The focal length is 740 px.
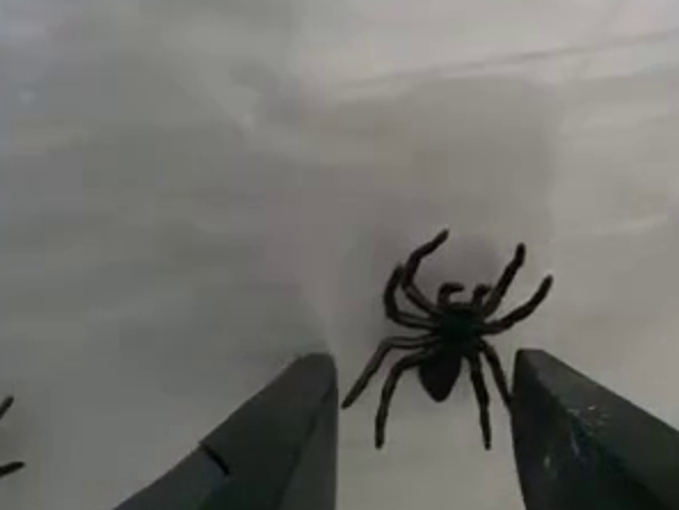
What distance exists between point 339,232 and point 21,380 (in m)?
0.041

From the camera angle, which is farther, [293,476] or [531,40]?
[531,40]

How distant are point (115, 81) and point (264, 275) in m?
0.028

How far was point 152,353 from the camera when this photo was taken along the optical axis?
91 millimetres

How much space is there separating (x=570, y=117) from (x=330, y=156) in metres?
0.033

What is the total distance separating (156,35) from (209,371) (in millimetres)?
40

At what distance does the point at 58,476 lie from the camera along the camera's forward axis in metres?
0.092

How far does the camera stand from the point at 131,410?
92 millimetres

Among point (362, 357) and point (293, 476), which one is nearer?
point (293, 476)

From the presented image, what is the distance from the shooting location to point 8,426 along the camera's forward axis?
8.9 cm

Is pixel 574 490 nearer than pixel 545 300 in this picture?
Yes

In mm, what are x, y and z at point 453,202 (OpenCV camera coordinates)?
(15, -7, 96)

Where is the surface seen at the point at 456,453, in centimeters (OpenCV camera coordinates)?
(1.8, 3.0, 11.1)

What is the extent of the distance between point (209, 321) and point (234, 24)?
35 millimetres

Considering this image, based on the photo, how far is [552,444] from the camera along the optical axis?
0.289 ft

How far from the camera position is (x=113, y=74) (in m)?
0.081

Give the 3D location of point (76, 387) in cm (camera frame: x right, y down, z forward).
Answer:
(-3.1, 1.6, 8.9)

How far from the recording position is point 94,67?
80mm

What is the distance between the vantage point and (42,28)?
0.256 ft

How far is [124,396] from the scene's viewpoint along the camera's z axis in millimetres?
91

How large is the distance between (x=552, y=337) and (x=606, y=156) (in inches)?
1.05
